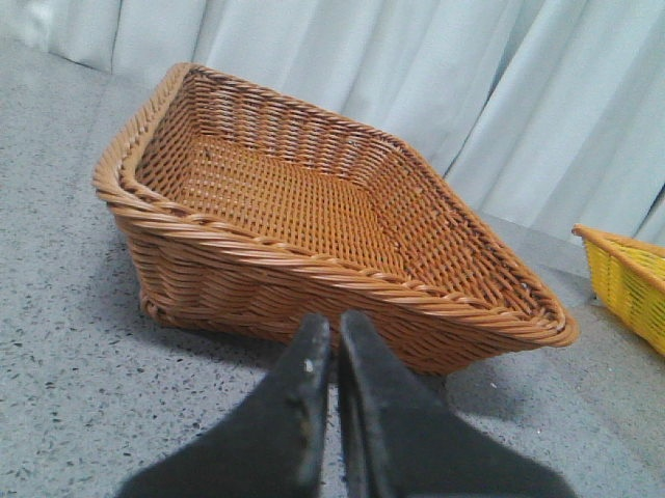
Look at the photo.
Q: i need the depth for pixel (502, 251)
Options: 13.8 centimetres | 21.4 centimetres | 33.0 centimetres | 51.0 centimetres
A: 33.0 centimetres
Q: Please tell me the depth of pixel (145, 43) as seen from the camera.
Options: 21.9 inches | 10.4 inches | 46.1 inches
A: 21.9 inches
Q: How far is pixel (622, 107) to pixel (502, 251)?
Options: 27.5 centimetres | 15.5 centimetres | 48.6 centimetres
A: 48.6 centimetres
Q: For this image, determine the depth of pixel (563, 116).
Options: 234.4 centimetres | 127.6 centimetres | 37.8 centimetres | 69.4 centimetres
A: 69.4 centimetres
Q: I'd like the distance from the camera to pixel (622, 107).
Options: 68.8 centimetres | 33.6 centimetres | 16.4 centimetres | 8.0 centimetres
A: 68.8 centimetres
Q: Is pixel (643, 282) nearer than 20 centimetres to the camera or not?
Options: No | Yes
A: No
